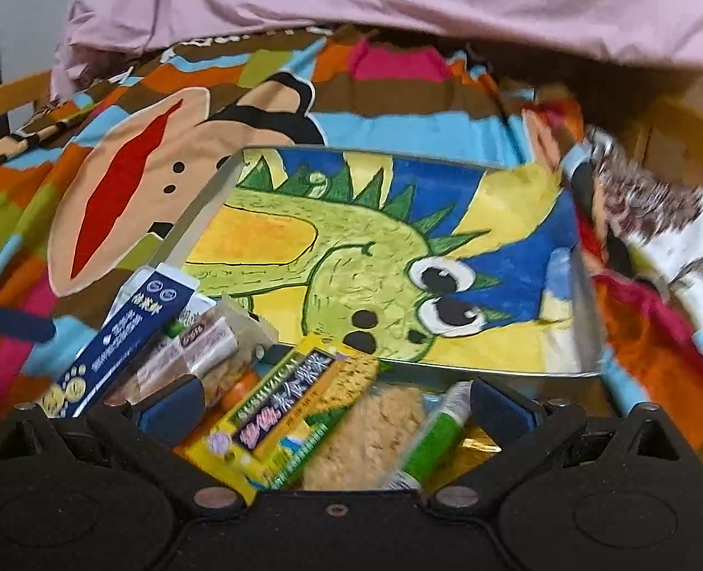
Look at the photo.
<question>Which one is closer to the lens, the blue sachet located at (122, 340) or the green tube located at (437, 434), in this image?</question>
<answer>the green tube</answer>
<question>From where this photo was taken, how far away is the shallow metal tray located at (587, 318)? Roughly is fine.</question>
<answer>around 27 centimeters</answer>
<question>Farther one, the point at (480, 326) or the yellow-green pack located at (277, 418)?</question>
<answer>the point at (480, 326)</answer>
<question>What's the depth to the beige cracker pack located at (365, 440)? Roughly is fine.</question>
<answer>around 22 centimeters</answer>
<question>Distance between the point at (378, 307) and the yellow-green pack located at (277, 418) please
Roughly is fine.</question>
<answer>around 15 centimeters</answer>
<question>Is the point at (542, 183) out past 85 centimeters from the camera? (yes/no)</question>
<answer>no</answer>
